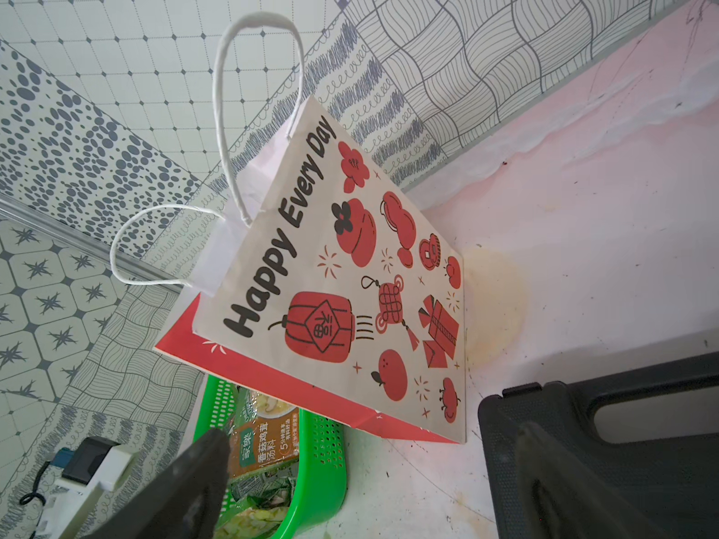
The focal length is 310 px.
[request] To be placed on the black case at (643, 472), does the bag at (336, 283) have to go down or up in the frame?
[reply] down
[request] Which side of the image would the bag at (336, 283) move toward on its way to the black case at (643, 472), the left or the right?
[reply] right
